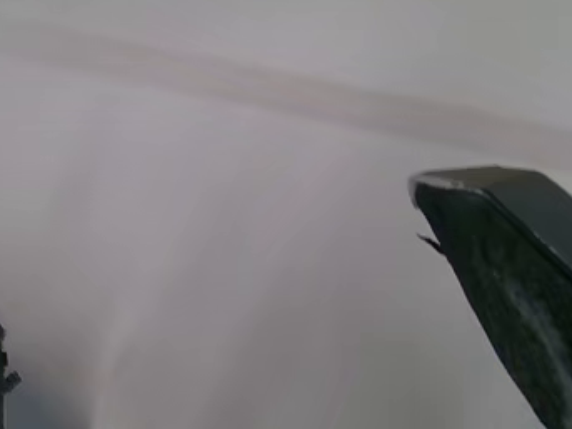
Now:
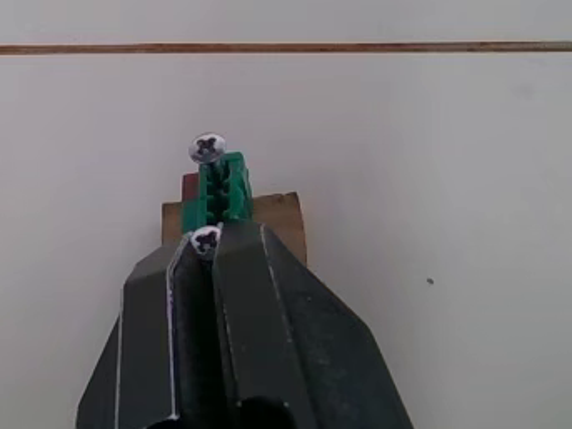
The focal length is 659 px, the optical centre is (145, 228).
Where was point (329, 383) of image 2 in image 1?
on the gripper
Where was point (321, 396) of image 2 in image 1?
on the gripper
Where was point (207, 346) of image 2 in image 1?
on the gripper
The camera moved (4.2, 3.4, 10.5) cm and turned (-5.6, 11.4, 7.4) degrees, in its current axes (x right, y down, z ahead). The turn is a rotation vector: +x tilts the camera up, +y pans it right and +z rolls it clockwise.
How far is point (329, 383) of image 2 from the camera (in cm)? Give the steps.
Match in image 1: it moves with the camera, so can't triangulate
Estimated depth ≈ 6.2 cm
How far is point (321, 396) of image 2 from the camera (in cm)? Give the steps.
Match in image 1: it moves with the camera, so can't triangulate
Estimated depth ≈ 6.0 cm
